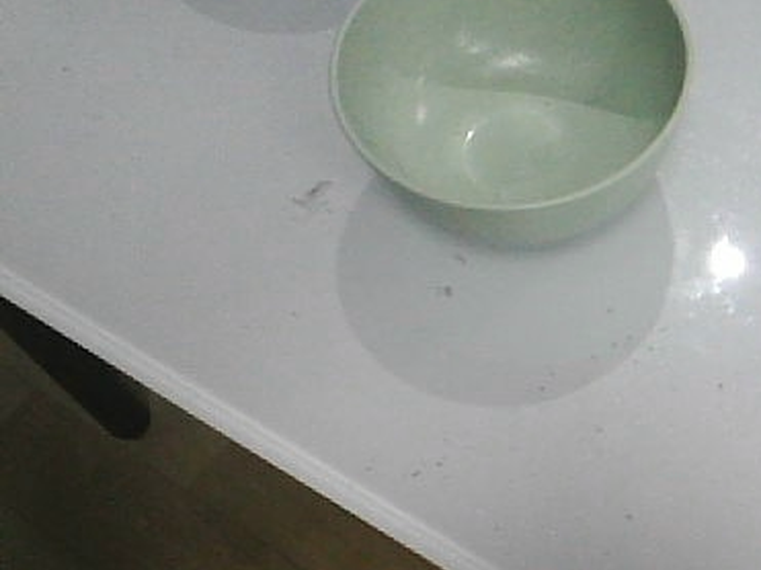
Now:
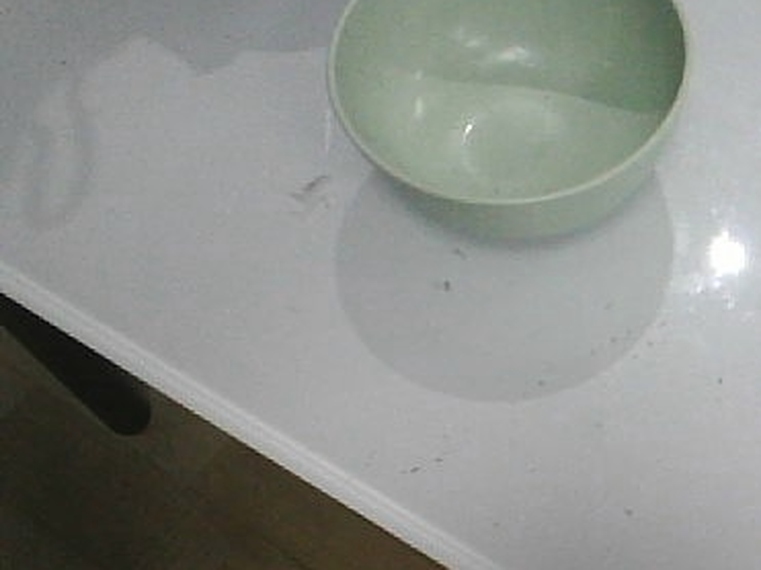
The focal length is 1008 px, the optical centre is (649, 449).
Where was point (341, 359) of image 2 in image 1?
[342, 364]
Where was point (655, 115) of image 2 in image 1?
[656, 122]
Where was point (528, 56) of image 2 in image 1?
[529, 63]
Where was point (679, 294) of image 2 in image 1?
[680, 299]
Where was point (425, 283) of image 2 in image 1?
[426, 288]
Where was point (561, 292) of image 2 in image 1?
[561, 297]
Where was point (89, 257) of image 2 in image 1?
[91, 261]
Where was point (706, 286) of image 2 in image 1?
[707, 291]
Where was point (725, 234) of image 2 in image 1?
[725, 239]
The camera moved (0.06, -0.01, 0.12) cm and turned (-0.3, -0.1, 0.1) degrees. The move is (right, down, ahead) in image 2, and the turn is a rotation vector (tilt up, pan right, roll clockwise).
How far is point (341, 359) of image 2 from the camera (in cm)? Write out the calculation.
Match in image 1: (342, 364)
Lens distortion: small
Without the rotation = (342, 364) rotated by (0.3, 0.1, -0.1) degrees = (344, 359)
Parallax in x = 344 - 341 = 3 px, too small to triangulate
Depth by eye ~ 39.2 cm
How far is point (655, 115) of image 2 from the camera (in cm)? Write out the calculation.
Match in image 1: (656, 122)
Lens distortion: small
Without the rotation = (656, 122) rotated by (0.3, 0.1, -0.1) degrees = (657, 116)
Parallax in x = 657 - 655 = 2 px, too small to triangulate
Depth by eye ~ 40.7 cm
